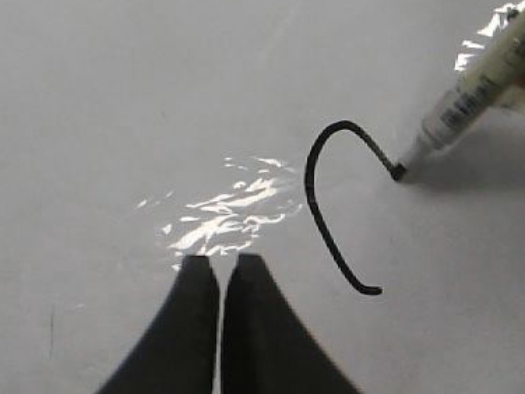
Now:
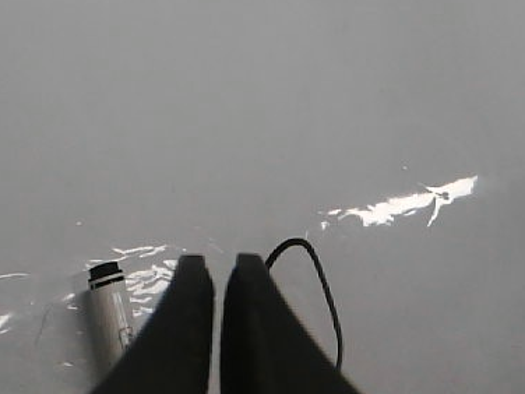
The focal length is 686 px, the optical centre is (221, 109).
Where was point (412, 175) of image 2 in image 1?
out of view
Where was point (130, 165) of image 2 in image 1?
[103, 98]
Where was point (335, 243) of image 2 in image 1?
[390, 110]
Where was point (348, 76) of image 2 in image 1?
out of view
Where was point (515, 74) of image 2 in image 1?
out of view
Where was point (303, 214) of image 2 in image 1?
[339, 87]
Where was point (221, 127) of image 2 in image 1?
[203, 16]
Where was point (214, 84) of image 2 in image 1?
out of view
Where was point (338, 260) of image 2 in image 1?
[400, 128]
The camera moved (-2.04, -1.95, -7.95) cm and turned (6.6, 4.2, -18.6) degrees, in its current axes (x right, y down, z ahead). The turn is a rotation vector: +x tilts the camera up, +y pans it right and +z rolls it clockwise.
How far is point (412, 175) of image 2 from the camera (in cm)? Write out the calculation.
In image 1: out of view, so can't triangulate
Depth ≈ 39.9 cm
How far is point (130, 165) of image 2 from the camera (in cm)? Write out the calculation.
In image 1: (103, 98)
Lens distortion: small
Corrected for the turn = (103, 98) rotated by (-6.6, -4.2, 18.6) degrees = (48, 130)
Shift in x = 48 - 130 = -82 px
Pixels from centre = 48 - 221 = -173 px
Depth = (focal length × move right - pixels from centre × move ahead) / shift = (686 × (-2.04) - (-173) × (-7.95)) / (-82) = (-1399.44 - 1375.35) / (-82) = -2774.79 / (-82) = 33.8 cm
